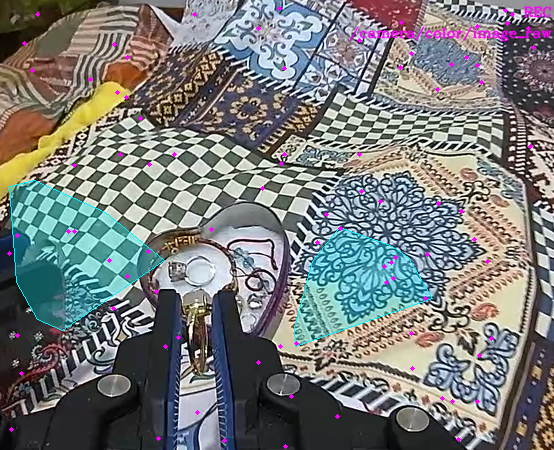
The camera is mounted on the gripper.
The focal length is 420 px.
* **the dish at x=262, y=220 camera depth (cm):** 28.7
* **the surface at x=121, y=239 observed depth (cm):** 30.9
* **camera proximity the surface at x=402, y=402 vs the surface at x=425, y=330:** surface at x=402, y=402
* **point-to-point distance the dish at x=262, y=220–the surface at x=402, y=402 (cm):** 15.2
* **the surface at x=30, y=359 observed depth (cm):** 23.5
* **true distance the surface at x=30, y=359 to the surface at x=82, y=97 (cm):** 72.0
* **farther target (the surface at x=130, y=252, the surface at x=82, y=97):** surface at x=82, y=97
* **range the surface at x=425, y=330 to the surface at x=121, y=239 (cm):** 22.9
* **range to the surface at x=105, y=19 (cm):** 91.0
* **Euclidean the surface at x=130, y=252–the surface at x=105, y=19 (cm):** 87.5
